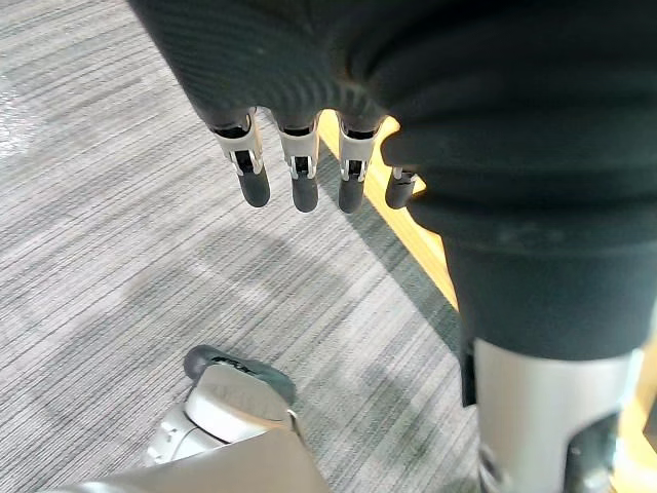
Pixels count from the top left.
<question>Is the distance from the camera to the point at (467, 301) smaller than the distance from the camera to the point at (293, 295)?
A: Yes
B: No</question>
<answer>A</answer>
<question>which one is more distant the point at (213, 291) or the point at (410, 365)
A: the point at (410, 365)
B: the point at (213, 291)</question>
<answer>A</answer>
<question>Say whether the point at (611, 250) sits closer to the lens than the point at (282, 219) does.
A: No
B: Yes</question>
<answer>B</answer>
